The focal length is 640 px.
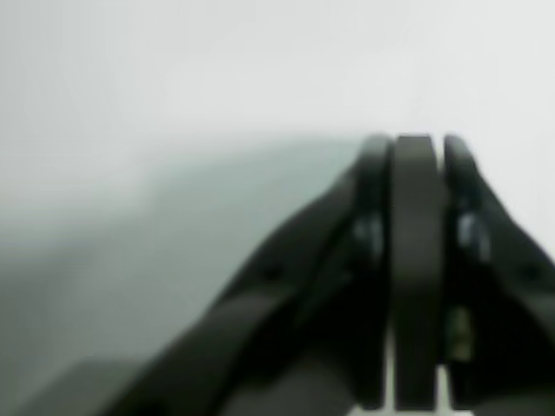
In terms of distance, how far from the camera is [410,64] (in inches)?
4.72

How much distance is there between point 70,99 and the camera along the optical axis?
0.13 meters

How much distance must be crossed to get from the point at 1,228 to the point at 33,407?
0.110 feet

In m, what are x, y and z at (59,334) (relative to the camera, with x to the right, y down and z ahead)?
(-0.039, 0.023, 0.130)

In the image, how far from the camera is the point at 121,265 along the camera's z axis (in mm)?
128

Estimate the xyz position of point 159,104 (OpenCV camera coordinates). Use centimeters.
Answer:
(-2.1, -2.0, 12.7)

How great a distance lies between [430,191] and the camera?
96mm

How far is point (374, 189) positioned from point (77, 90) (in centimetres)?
6.4

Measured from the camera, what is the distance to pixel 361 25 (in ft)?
0.40

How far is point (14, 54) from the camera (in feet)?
0.43

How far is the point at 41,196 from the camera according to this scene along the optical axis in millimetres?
130

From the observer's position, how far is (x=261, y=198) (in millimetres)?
124

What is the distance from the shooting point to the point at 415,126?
0.393ft

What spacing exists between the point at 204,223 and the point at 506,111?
6.1 cm

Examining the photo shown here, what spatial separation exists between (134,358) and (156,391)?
6.0 cm

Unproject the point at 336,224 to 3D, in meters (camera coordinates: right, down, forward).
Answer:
(0.009, 0.002, 0.092)
